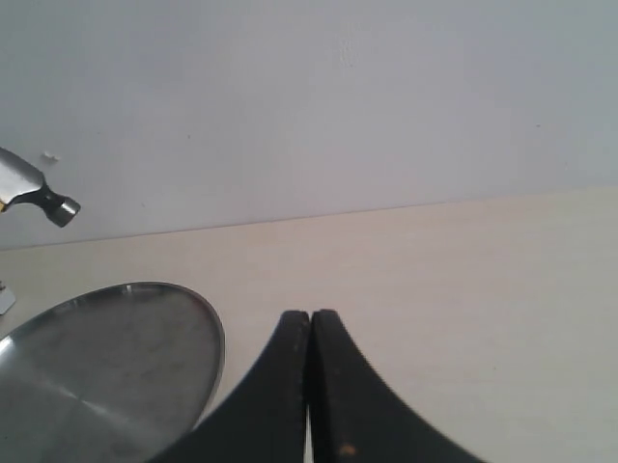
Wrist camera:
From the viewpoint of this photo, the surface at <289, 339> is 9.8 centimetres away.
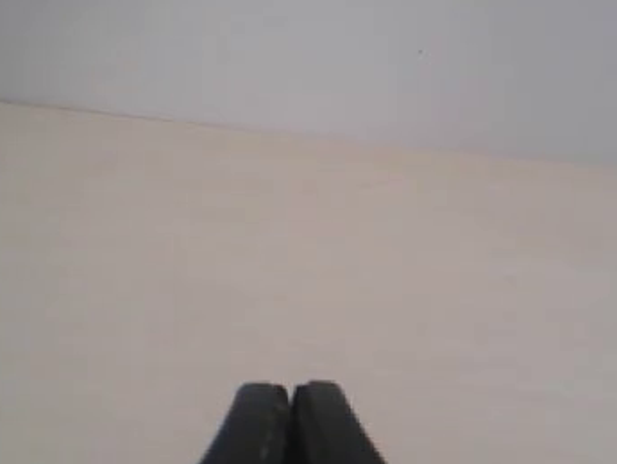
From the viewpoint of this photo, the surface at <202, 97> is 68.8 centimetres away.
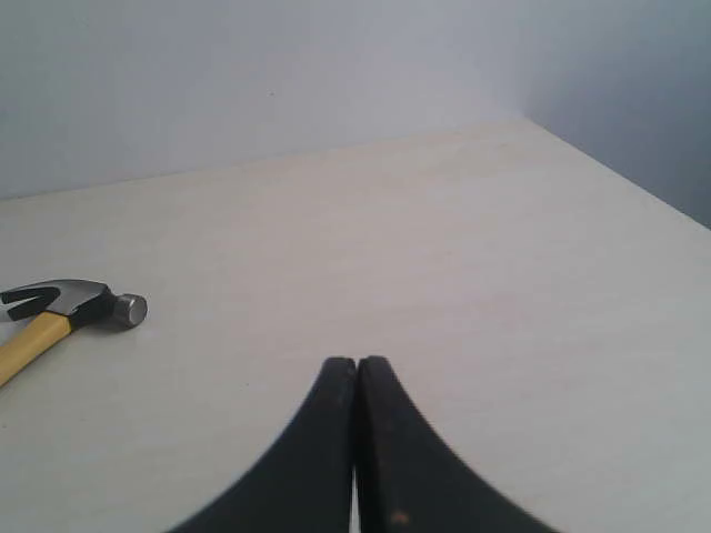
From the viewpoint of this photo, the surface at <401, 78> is 65.8 centimetres away.
